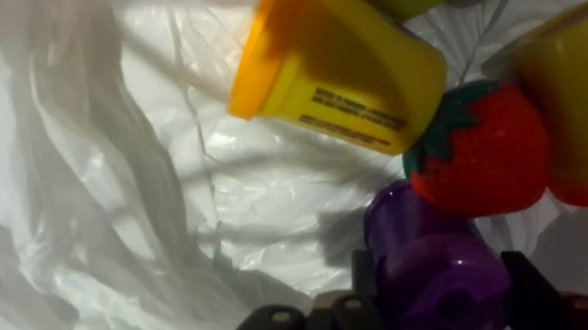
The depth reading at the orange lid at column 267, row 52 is 12.2 centimeters.
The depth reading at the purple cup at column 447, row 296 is 14.0 centimeters.
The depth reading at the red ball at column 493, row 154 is 13.9 centimeters.
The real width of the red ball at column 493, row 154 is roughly 4.4 centimeters.
